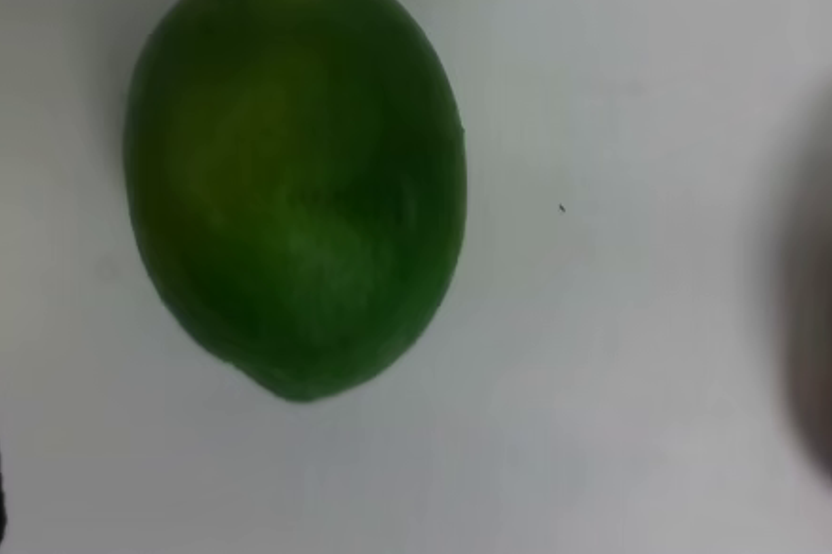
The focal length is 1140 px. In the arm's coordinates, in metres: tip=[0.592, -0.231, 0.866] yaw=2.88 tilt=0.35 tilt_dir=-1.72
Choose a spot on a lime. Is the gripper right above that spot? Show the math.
Lime: at (295, 144)
Where the gripper would land: (446, 278)
Error right in the picture ~ -0.023 m
Error up in the picture ~ 0.031 m
Picture right, in the arm's axes = (cos(yaw), sin(yaw)) = (cos(2.88), sin(2.88)) = (-0.966, 0.259)
Picture up, in the arm's axes = (-sin(yaw), cos(yaw)) = (-0.259, -0.966)
Move = error right * picture right + error up * picture up = -0.023 * (-0.966, 0.259) + 0.031 * (-0.259, -0.966) = (0.014, -0.036) m
Goal = tip + move = (0.592, -0.231) + (0.014, -0.036) = (0.606, -0.267) m
Distance to move = sqrt(0.014**2 + (-0.036)**2) = 0.039 m
Lined up (within 0.02 m)? 0.039 >= 0.02, so no
